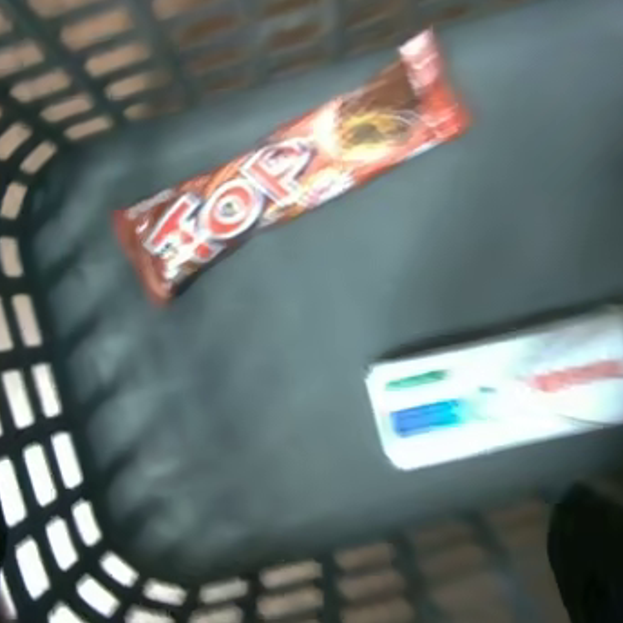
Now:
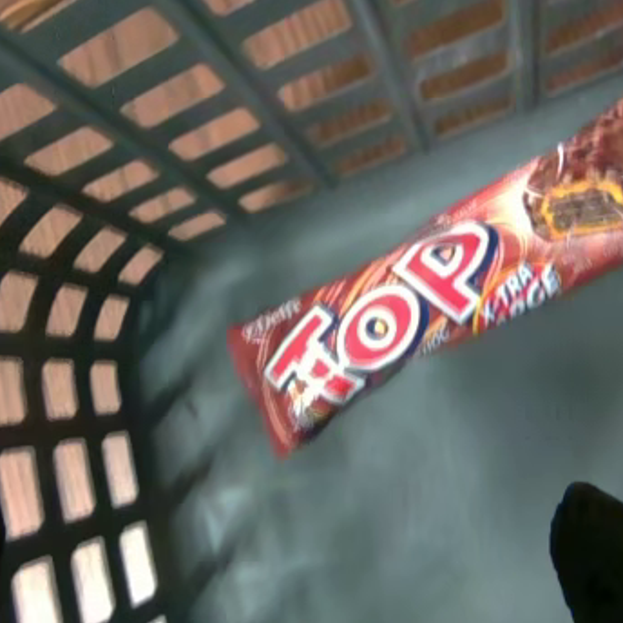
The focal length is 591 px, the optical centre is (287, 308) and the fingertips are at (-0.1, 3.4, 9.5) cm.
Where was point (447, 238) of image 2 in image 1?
[280, 148]
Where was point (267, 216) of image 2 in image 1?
[142, 126]
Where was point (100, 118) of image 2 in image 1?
[37, 33]
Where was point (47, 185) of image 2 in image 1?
out of view
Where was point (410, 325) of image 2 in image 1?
[253, 208]
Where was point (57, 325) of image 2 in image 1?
out of view
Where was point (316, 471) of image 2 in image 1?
[183, 319]
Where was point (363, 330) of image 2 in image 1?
[220, 211]
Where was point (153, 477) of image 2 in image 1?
[52, 330]
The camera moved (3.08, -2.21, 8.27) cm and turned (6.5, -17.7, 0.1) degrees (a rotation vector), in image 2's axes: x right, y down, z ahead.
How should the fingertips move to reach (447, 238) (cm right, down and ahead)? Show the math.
Same point in image 1: (280, 148)
Lens distortion: small
With the camera's turn undone = (280, 148) rotated by (-6.5, 17.7, -0.1) degrees = (466, 213)
Disparity in y = 213 - 238 = -25 px
Pixels from centre = 213 - 308 = -95 px
Depth = (focal length · move down - pixels from centre · move ahead) / disparity = (591 · (-2.21) - (-95) · 8.27) / (-25) = (-1306.11 - (-785.65)) / (-25) = -520.46 / (-25) = 20.8 cm
Right of the camera = (x - centre x) · depth / focal length = (447 - 287) · 20.8 / 591 = 5.6 cm
Down from the camera = (y - centre y) · depth / focal length = (238 - 308) · 20.8 / 591 = -2.5 cm
Offset = (right, down, depth) - fingertips = (5.6, -2.5, 20.8) - (-0.1, 3.4, 9.5) = (5.7, -5.9, 11.3) cm
Between the fingers? no
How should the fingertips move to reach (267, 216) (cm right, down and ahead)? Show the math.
Same point in image 1: (142, 126)
Lens distortion: small
With the camera's turn undone = (142, 126) rotated by (-6.5, 17.7, -0.1) degrees = (329, 201)
Disparity in x = 329 - 267 = 62 px
Pixels from centre = 329 - 287 = 42 px
Depth = (focal length · move right - pixels from centre · move ahead) / disparity = (591 · 3.08 - 42 · 8.27) / 62 = (1820.28 - 347.34) / 62 = 1472.94 / 62 = 23.8 cm
Right of the camera = (x - centre x) · depth / focal length = (267 - 287) · 23.8 / 591 = -0.8 cm
Down from the camera = (y - centre y) · depth / focal length = (216 - 308) · 23.8 / 591 = -3.7 cm
Offset = (right, down, depth) - fingertips = (-0.8, -3.7, 23.8) - (-0.1, 3.4, 9.5) = (-0.7, -7.1, 14.3) cm
Between the fingers? no
